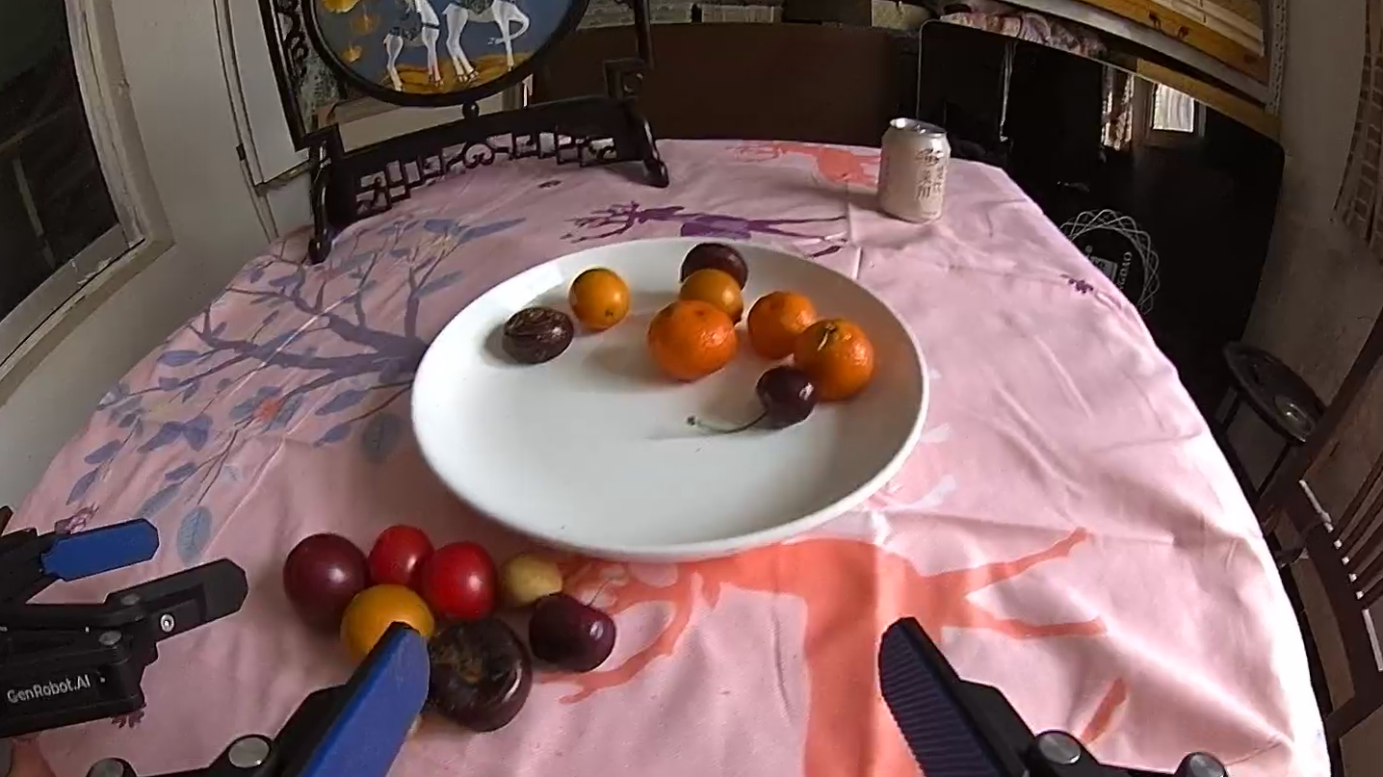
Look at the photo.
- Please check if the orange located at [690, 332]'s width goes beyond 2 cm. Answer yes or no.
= Yes
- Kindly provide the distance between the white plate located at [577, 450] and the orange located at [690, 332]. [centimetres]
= 8.0
